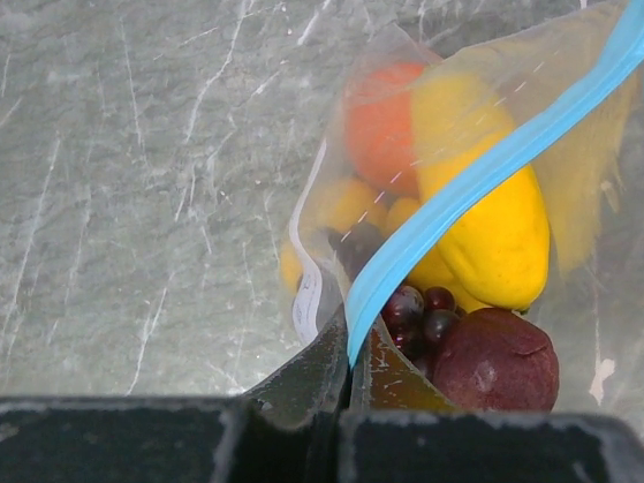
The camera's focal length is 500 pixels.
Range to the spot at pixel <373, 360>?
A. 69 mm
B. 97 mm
B.
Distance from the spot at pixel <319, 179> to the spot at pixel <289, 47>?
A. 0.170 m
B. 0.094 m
B.
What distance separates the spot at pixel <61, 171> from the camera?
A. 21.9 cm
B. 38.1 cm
B.
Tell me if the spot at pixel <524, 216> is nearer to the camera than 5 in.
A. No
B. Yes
A.
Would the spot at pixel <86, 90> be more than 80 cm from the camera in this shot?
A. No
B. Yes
A.
